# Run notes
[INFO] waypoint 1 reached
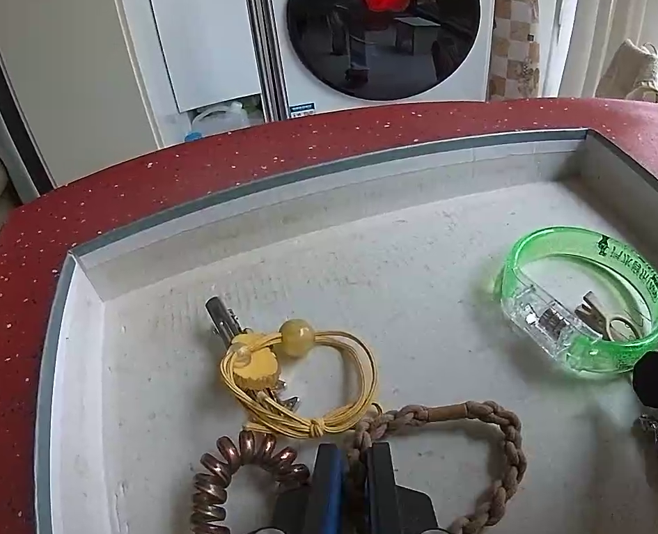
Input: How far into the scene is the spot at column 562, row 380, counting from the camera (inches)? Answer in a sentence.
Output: Along the camera's viewing axis, the spot at column 562, row 380 is 5.4 inches out.
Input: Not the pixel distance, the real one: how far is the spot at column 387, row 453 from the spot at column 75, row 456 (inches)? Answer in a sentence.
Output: The distance separating the spot at column 387, row 453 and the spot at column 75, row 456 is roughly 4.2 inches.
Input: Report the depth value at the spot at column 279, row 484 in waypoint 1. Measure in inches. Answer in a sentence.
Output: The scene depth at the spot at column 279, row 484 in waypoint 1 is 4.7 inches.
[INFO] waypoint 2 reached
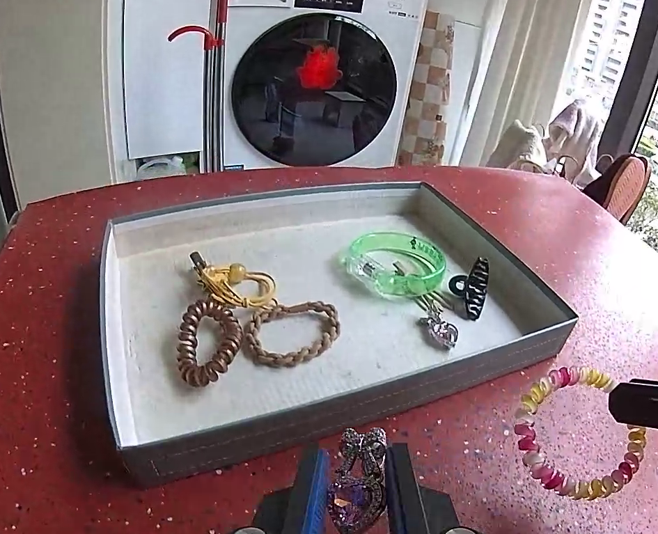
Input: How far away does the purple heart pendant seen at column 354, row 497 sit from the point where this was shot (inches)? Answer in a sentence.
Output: In camera coordinates, the purple heart pendant seen at column 354, row 497 has a depth of 4.2 inches.
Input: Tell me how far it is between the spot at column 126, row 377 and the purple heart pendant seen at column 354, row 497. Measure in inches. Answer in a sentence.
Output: The real-world distance between the spot at column 126, row 377 and the purple heart pendant seen at column 354, row 497 is approximately 6.8 inches.
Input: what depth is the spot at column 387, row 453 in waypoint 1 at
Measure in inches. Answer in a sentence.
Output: Measured from the camera, the spot at column 387, row 453 in waypoint 1 is 4.1 inches away.
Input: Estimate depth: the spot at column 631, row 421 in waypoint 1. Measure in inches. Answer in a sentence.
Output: The distance between the camera and the spot at column 631, row 421 in waypoint 1 comes out to 4.7 inches.
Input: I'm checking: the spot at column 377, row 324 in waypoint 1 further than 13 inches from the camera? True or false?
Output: False.
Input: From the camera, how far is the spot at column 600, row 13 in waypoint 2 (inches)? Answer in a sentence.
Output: The estimated depth of the spot at column 600, row 13 in waypoint 2 from the camera is 38.5 inches.
